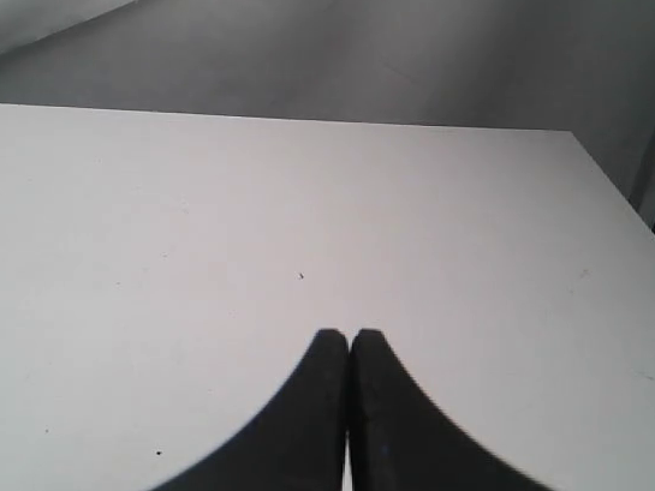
- At what distance from the camera does pixel x=84, y=403 appear? Tell me briefly.
- Close to 33.4cm.
- Depth estimate for pixel x=482, y=318, please. Tell me briefly.
- 41.0cm from the camera.
- Pixel x=450, y=11 and pixel x=482, y=318: distance? Tell me briefly.
- Roughly 56.7cm.
- In this picture, how far from the camera is pixel x=507, y=411? Tell me briefly.
- 34.7cm from the camera.
- I'd like the distance from the camera to pixel x=650, y=313. Answer in a sentence.
- It's about 42.5cm away.
- Which has the lower depth value, pixel x=182, y=37 or pixel x=650, y=431? Answer in a sentence.
- The closer one is pixel x=650, y=431.
